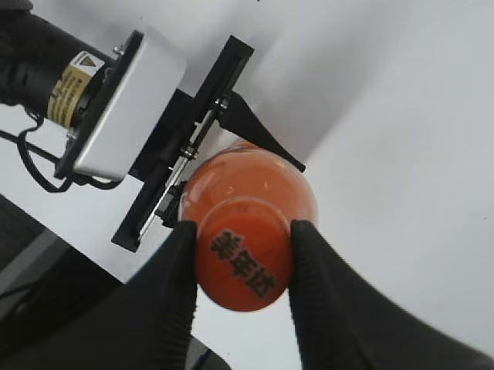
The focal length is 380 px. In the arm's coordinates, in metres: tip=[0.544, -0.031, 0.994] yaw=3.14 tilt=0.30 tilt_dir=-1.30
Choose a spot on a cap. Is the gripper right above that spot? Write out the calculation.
Cap: at (245, 250)
Spot straight below the gripper: (245, 250)
Offset right in the picture ~ 0.001 m
Offset up in the picture ~ 0.005 m
Picture right, in the arm's axes = (cos(yaw), sin(yaw)) = (cos(3.14), sin(3.14)) = (-1.000, 0.002)
Picture up, in the arm's axes = (-sin(yaw), cos(yaw)) = (-0.002, -1.000)
Move = offset right * picture right + offset up * picture up = 0.001 * (-1.000, 0.002) + 0.005 * (-0.002, -1.000) = (-0.001, -0.005) m
New position = tip + move = (0.544, -0.031) + (-0.001, -0.005) = (0.543, -0.036) m
Length of the move = sqrt((-0.001)**2 + (-0.005)**2) = 0.005 m
Lined up (within 0.02 m)? 0.005 < 0.02, so yes
